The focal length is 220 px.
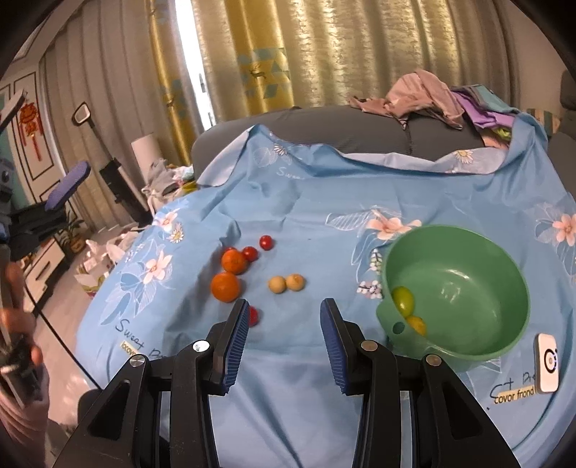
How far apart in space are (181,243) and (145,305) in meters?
0.18

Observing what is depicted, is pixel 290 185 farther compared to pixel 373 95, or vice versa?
pixel 373 95

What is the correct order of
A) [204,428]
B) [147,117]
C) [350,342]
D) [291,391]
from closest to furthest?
[204,428], [350,342], [291,391], [147,117]

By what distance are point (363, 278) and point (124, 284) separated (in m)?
0.47

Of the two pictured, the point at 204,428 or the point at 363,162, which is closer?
the point at 204,428

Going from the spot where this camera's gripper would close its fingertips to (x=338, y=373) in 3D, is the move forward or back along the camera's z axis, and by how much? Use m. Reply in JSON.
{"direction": "back", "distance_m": 0.056}

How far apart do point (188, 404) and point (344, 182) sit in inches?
24.21

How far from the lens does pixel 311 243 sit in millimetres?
406

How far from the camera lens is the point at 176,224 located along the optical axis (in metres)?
0.52

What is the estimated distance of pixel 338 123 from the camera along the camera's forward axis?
59.1 cm

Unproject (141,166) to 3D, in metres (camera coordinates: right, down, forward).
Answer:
(-0.841, -0.466, 1.022)

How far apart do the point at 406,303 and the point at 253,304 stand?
213 mm

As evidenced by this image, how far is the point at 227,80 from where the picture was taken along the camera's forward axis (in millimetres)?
874

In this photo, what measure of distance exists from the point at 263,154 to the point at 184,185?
0.36 m

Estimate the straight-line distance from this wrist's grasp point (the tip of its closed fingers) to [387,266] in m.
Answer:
0.16

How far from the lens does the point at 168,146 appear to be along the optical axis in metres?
1.16

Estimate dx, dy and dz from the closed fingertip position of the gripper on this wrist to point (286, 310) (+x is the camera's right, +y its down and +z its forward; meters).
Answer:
(-0.002, 0.052, 0.172)

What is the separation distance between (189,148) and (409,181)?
117.8 centimetres

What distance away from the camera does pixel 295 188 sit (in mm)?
570

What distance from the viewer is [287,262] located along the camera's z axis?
0.38 metres

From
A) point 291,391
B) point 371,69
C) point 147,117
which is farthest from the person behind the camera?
point 147,117

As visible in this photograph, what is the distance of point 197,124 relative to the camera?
0.98 meters

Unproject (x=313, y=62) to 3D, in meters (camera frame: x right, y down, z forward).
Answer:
(0.125, -0.869, 0.771)

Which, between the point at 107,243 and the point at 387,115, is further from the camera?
the point at 107,243

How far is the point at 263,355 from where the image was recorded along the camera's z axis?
218 millimetres

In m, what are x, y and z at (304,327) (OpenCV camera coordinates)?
(0.023, 0.103, 0.273)

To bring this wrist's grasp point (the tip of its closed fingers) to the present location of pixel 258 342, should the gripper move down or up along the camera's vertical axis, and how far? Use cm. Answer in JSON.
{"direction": "down", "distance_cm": 8.6}
